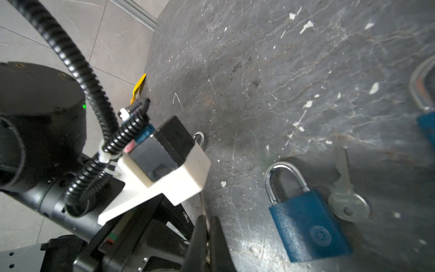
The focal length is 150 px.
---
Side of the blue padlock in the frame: right.
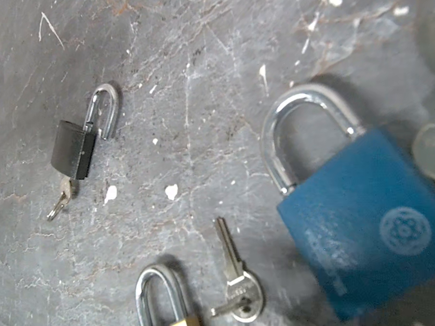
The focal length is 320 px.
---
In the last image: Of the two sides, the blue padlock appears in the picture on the right.
